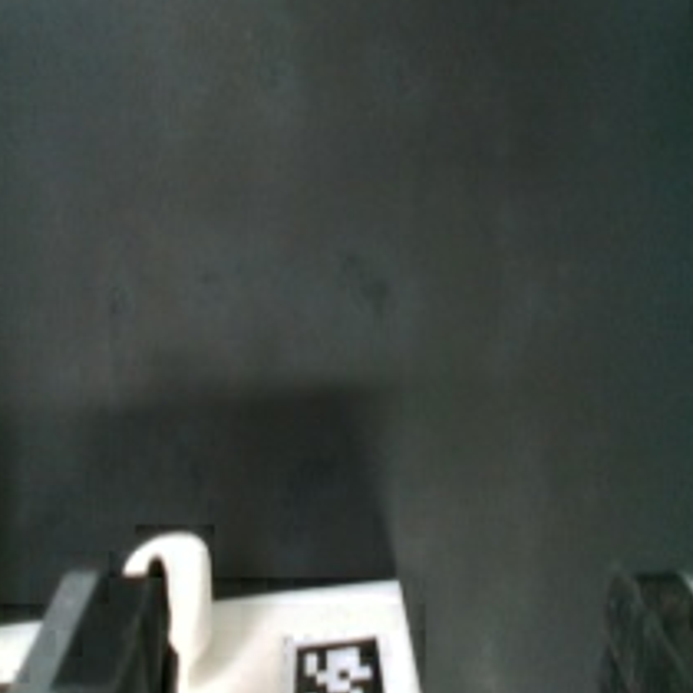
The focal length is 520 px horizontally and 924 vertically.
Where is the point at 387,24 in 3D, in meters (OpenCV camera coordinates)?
(0.010, -0.045, 0.129)

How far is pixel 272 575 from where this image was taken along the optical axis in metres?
0.145

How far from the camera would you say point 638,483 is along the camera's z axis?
14.8cm

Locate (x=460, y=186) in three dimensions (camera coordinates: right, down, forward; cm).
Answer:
(3.0, -2.3, 13.5)

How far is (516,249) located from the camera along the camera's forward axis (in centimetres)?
13.8

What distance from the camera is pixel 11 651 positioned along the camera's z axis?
135 millimetres

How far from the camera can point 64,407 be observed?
0.446 feet

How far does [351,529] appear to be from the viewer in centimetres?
14.5

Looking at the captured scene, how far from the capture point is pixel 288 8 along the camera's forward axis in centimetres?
12.7

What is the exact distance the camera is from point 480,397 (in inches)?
5.60

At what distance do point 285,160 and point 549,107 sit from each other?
0.068 metres

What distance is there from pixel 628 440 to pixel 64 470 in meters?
0.153

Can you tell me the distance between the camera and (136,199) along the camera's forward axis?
0.429 ft

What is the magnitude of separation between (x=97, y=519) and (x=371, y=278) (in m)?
0.081

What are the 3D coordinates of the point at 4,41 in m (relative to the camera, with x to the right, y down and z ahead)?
(-0.081, -0.041, 0.124)

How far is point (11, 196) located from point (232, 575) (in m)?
0.077

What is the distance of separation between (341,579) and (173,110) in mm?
83

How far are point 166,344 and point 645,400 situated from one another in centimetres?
13.0
